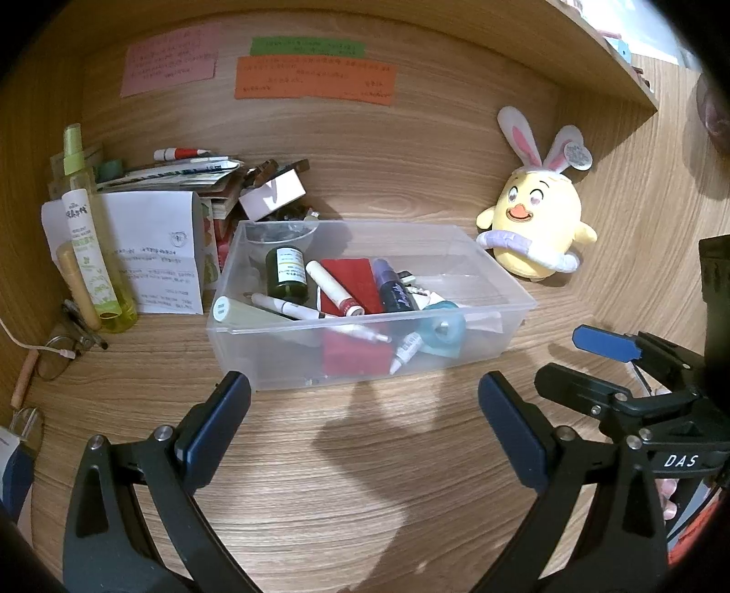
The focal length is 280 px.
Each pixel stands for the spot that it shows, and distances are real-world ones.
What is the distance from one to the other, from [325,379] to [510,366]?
0.183m

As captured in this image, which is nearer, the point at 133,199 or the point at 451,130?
the point at 133,199

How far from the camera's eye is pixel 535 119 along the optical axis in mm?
354

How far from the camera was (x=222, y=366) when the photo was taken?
168mm

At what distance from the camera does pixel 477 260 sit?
29.4 centimetres

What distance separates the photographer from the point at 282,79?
0.265m

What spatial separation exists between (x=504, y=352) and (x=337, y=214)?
0.293 meters

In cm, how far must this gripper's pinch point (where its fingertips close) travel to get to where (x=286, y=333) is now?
5.9

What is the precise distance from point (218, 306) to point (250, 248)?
0.492 ft

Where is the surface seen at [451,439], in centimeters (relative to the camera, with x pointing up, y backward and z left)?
(-11.0, -18.6, -6.7)

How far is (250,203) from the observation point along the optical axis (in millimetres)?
287

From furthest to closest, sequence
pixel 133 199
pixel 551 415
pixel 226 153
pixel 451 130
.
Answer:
pixel 451 130, pixel 226 153, pixel 551 415, pixel 133 199

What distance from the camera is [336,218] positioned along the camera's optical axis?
0.404 m

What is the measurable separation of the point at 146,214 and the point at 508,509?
0.380 meters

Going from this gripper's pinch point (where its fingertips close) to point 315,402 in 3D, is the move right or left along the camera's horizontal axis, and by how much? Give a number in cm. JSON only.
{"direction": "left", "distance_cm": 3.8}

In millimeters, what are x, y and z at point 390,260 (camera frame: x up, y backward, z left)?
(44, -342, -32)

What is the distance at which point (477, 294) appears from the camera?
0.972ft

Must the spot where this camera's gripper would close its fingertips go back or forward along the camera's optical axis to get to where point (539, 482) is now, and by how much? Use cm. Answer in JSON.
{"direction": "back", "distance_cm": 7.6}

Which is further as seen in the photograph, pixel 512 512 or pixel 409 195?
pixel 409 195

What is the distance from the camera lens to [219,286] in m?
0.179

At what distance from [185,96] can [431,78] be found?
0.335 meters

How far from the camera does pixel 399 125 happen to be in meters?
0.340

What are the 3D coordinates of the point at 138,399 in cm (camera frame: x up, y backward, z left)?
(-8.8, -16.7, 19.1)

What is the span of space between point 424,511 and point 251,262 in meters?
0.290

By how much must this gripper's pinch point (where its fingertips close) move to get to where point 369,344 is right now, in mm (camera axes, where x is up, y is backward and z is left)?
(2, -61, -4)

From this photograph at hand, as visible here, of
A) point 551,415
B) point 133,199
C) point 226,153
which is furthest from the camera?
point 226,153

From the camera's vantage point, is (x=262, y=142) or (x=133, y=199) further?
(x=262, y=142)
